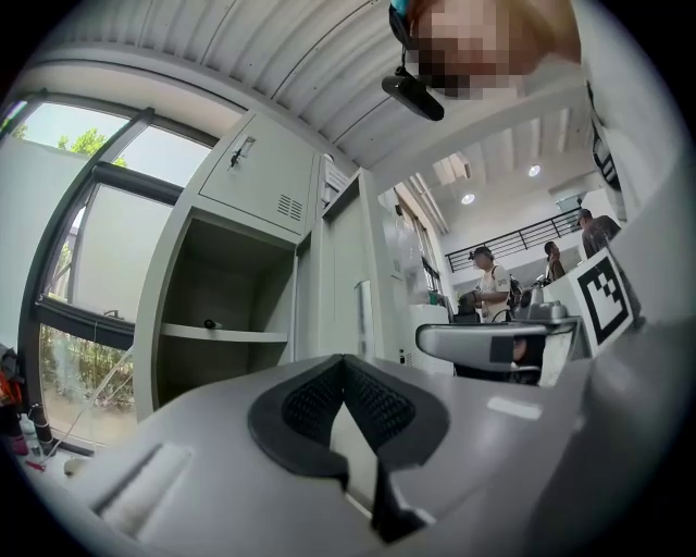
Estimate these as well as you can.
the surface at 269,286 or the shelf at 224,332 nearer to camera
The shelf at 224,332.

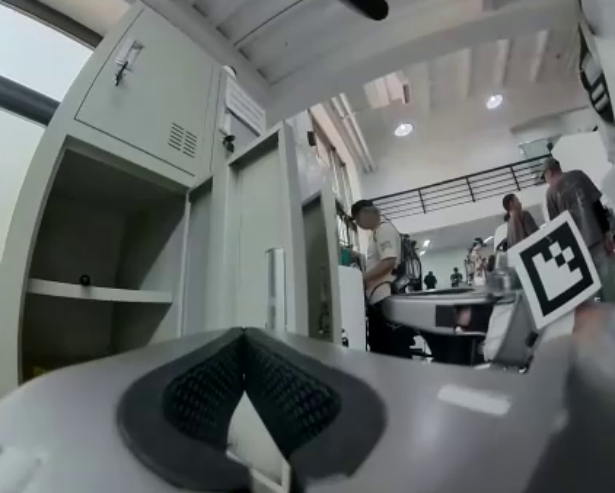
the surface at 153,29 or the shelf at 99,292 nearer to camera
The shelf at 99,292.

